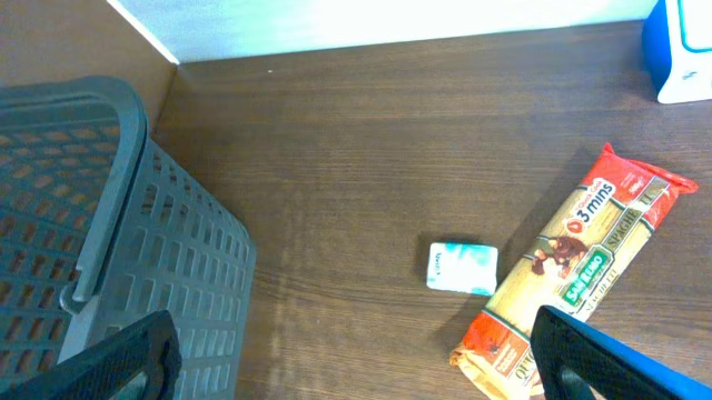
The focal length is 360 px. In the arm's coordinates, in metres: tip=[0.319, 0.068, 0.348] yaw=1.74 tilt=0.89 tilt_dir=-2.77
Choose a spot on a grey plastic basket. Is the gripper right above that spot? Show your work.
Grey plastic basket: at (109, 215)
Going straight down, the gripper lands at: (429, 349)
Offset right in the picture ≈ -0.182 m
Offset up in the picture ≈ 0.076 m
Picture right, in the arm's axes = (cos(yaw), sin(yaw)) = (cos(1.74), sin(1.74)) = (-0.168, 0.986)
Picture up, in the arm's axes = (-sin(yaw), cos(yaw)) = (-0.986, -0.168)
Move = offset right * picture right + offset up * picture up = -0.182 * (-0.168, 0.986) + 0.076 * (-0.986, -0.168) = (-0.044, -0.192) m
New position = tip + move = (0.319, 0.068) + (-0.044, -0.192) = (0.275, -0.124) m
Distance to move = sqrt((-0.044)^2 + (-0.192)^2) = 0.197 m
Lined up (within 0.02 m)? 0.197 >= 0.02, so no
